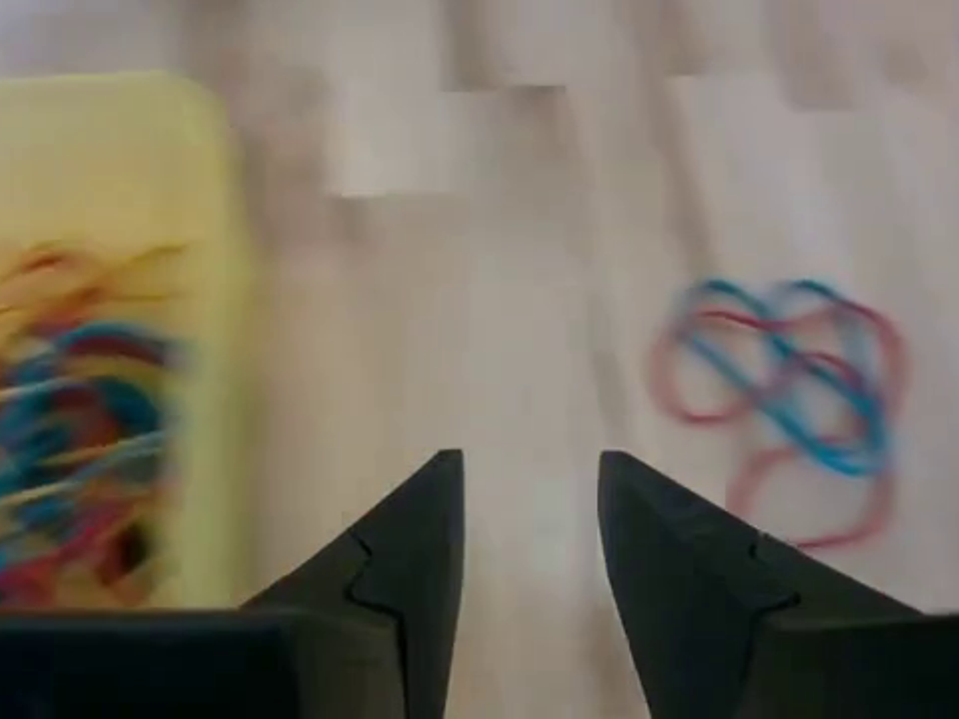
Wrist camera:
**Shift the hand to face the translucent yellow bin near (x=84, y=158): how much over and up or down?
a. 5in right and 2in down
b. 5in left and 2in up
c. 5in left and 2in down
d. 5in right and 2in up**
b

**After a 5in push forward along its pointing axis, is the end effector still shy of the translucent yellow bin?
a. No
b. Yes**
a

